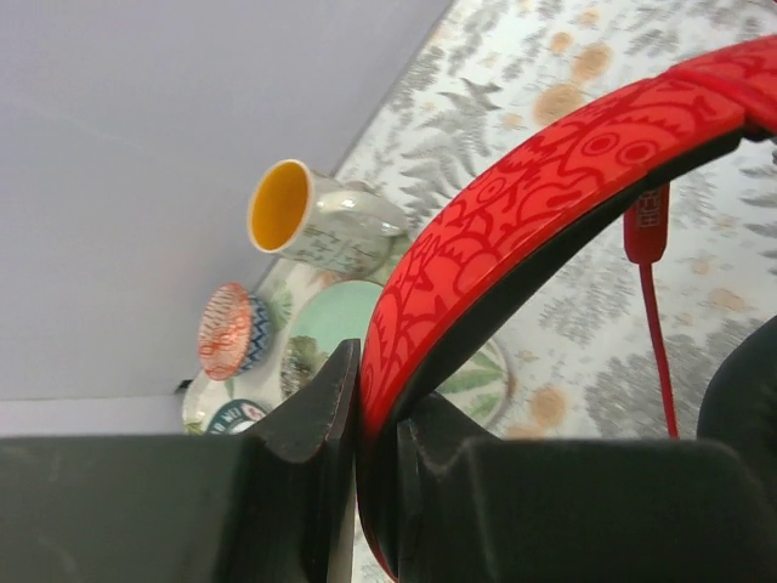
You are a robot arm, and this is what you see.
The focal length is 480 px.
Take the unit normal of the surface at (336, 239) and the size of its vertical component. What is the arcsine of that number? ~1 degree
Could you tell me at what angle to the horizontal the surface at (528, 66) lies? ~0 degrees
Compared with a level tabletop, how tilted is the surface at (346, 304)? ~16 degrees
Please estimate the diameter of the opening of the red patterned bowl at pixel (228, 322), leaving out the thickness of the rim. ~11 cm
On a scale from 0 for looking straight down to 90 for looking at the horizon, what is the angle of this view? ~40 degrees
